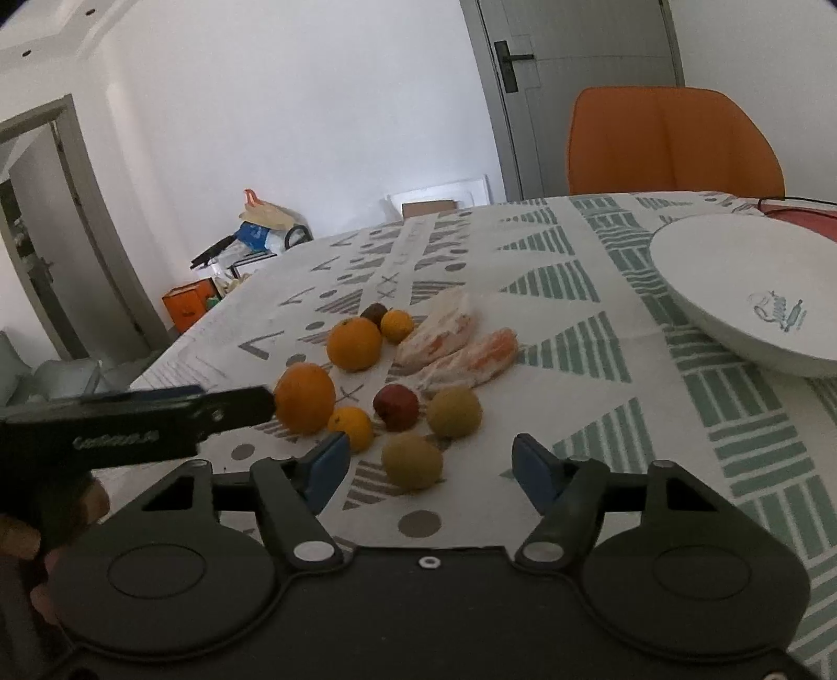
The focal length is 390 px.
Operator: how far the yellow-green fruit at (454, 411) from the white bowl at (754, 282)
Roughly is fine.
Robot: 25 centimetres
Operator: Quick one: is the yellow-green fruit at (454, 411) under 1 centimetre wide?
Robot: no
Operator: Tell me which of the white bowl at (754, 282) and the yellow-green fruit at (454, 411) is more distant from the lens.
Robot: the white bowl
